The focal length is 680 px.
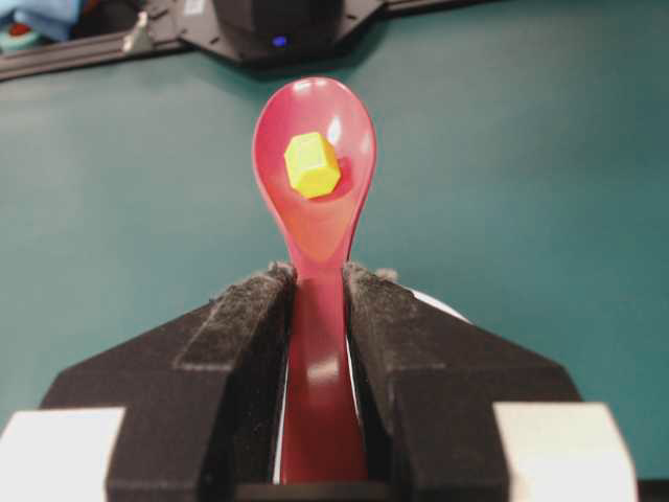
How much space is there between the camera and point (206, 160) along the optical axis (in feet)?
1.843

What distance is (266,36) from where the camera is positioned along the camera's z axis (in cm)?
62.0

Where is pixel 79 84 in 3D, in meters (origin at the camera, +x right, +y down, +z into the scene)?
(-0.240, -0.169, 0.650)

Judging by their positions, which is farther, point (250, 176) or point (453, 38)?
point (453, 38)

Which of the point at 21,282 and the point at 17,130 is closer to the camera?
the point at 21,282

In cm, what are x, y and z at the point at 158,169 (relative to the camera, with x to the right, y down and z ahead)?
(-14.2, -7.5, 56.2)

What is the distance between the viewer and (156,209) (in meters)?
0.532

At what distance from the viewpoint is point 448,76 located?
0.598 meters

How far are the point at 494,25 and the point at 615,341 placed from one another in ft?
1.146

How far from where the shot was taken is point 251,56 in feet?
1.999

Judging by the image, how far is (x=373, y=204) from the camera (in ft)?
1.676

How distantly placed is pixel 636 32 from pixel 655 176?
0.598 ft

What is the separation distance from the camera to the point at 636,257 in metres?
0.455

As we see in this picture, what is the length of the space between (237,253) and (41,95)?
297mm

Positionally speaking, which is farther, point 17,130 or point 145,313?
point 17,130

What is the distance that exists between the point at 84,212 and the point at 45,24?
26.2 cm

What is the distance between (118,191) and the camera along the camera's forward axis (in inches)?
21.66

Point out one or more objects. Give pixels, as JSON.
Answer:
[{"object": "block", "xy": [312, 166]}]
